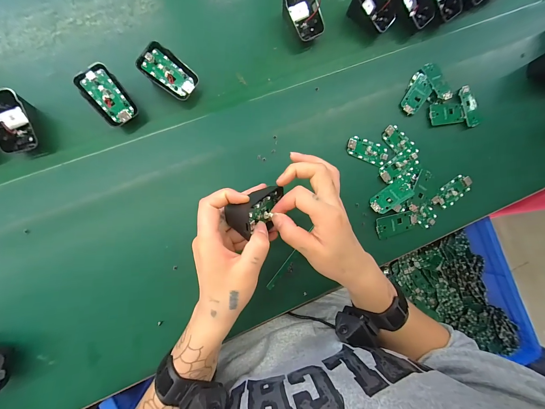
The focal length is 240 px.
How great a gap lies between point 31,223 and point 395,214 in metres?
0.49

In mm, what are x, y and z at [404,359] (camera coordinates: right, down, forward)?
(137, 161, 251)

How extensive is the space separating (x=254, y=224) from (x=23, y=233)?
0.978ft

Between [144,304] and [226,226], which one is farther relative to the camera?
[144,304]

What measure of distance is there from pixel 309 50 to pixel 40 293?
0.50 metres

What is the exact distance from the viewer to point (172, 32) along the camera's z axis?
350 mm

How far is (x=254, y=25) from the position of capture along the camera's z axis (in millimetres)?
362

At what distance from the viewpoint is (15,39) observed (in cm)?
32.4

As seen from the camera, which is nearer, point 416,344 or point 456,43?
point 416,344

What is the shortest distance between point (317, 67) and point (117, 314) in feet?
1.46

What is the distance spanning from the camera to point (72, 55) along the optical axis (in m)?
0.33

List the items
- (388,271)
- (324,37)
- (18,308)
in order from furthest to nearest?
1. (388,271)
2. (324,37)
3. (18,308)

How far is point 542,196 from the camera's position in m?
0.80

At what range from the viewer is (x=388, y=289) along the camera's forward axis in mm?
284

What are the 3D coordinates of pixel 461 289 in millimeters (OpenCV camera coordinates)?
(572, 258, 730)

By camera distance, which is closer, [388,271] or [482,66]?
[482,66]

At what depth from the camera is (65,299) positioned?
302 mm

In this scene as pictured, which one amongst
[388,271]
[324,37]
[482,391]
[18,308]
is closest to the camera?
[482,391]

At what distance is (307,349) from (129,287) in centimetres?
25.0

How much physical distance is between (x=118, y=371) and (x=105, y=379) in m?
0.02

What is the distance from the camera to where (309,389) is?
229 millimetres

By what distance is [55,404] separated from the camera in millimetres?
296

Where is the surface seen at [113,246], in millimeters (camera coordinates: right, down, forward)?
(-204, 54, 309)
